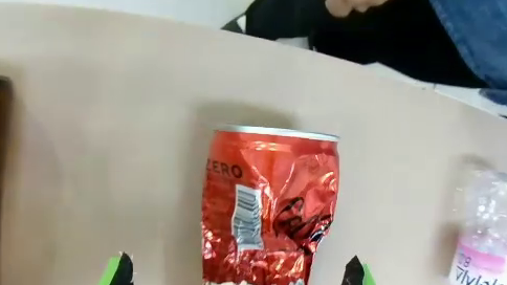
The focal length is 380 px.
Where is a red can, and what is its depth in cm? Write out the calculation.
Position in the image: (265, 256)
Endpoints: (203, 257), (310, 269)
Size in pixels = sqrt((310 - 203)^2 + (269 - 257)^2) = 108 px
Real size: about 4.4 cm
Distance = focal length * real size / size in pixels = 380 * 4.4 / 108 = 15.5 cm
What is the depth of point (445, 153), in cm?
20.1
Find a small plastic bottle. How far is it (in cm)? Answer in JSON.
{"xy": [491, 256], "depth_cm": 17.3}
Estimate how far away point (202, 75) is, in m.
0.17
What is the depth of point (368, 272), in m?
0.13
